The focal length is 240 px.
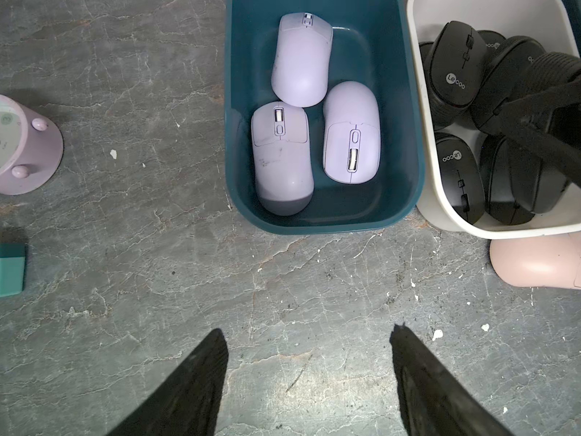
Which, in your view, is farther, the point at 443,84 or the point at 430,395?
the point at 443,84

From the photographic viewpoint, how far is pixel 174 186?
26.7cm

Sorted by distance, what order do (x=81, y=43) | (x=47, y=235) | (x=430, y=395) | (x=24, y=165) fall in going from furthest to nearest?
(x=81, y=43), (x=47, y=235), (x=24, y=165), (x=430, y=395)

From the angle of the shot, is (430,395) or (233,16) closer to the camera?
(430,395)

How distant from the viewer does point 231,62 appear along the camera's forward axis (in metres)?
0.21

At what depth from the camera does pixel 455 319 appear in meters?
0.24

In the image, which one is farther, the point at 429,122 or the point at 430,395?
the point at 429,122

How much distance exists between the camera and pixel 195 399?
2.83 inches

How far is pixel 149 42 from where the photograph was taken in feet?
0.95

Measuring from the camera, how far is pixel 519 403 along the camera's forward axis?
229 millimetres

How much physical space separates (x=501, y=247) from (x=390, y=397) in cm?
17.7

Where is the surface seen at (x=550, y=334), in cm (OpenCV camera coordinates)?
(27.0, 11.3, 23.5)

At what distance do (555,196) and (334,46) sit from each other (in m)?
0.25

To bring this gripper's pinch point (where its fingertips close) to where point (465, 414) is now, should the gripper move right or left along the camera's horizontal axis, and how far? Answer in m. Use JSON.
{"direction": "right", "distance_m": 0.030}

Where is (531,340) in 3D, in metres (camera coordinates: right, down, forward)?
(0.247, 0.118, 0.235)

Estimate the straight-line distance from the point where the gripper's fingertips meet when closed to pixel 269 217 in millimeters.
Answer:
160

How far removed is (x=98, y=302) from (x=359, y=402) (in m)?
0.27

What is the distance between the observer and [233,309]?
250 millimetres

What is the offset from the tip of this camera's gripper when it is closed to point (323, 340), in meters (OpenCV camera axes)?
(0.025, 0.065, 0.146)

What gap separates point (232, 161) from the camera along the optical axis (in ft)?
0.65

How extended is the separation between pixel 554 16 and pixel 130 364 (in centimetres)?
51.9

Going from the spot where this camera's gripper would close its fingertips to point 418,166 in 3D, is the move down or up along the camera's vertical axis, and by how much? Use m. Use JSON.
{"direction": "up", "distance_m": 0.087}

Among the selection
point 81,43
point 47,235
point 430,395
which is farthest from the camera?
point 81,43

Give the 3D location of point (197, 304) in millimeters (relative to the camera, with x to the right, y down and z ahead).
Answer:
(-90, 79, 251)

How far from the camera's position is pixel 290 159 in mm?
227

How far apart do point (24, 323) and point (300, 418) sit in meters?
0.27

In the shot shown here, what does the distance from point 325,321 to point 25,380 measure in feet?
0.91
